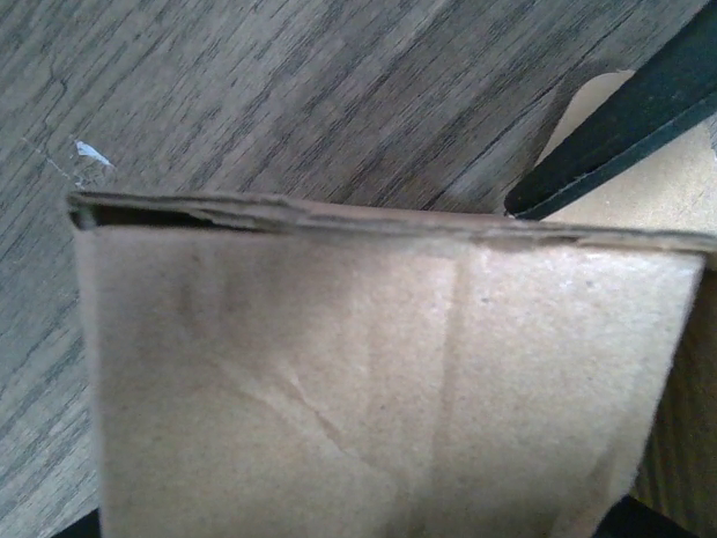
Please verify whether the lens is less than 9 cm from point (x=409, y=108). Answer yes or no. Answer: No.
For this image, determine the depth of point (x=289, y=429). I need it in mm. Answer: 45 mm.
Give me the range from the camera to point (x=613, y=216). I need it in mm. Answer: 139 mm.
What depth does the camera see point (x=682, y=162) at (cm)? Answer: 13.8 cm.
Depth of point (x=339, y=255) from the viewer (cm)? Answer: 4.1 cm.
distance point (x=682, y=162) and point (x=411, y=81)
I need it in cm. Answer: 8.8 cm.
